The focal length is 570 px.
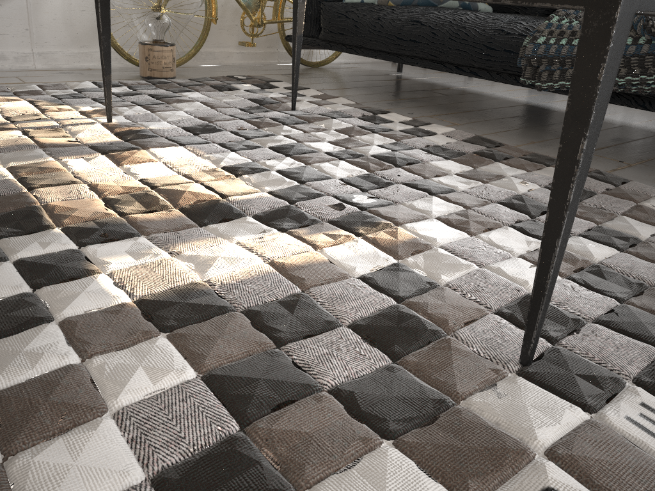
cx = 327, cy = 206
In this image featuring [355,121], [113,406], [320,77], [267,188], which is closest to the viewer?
[113,406]

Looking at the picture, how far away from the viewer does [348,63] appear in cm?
383

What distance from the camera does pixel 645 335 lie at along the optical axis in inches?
31.3

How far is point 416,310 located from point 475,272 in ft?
0.59

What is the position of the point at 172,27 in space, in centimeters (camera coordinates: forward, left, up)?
(250, 69, 79)

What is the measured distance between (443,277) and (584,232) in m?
0.44

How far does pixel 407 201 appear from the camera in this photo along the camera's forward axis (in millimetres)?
1272

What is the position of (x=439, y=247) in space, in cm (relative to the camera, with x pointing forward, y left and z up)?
(105, -21, -8)

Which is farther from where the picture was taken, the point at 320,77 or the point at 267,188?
the point at 320,77

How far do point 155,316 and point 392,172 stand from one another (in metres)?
0.85

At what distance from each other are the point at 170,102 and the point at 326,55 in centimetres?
191

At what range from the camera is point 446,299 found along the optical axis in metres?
0.85

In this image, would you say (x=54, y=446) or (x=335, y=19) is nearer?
(x=54, y=446)

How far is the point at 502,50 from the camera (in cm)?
202

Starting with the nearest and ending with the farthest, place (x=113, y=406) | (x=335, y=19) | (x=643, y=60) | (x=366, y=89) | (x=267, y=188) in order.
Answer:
(x=113, y=406) < (x=267, y=188) < (x=643, y=60) < (x=335, y=19) < (x=366, y=89)

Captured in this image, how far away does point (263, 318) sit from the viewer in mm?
768

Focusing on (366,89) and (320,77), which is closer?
(366,89)

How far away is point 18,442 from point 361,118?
5.54ft

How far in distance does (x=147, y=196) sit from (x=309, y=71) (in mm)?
2293

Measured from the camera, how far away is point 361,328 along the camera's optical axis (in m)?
0.77

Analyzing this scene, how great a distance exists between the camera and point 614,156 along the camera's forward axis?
1.91 m

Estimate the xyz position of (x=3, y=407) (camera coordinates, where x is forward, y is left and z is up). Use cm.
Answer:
(57, 33, -20)

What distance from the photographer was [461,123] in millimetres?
2238
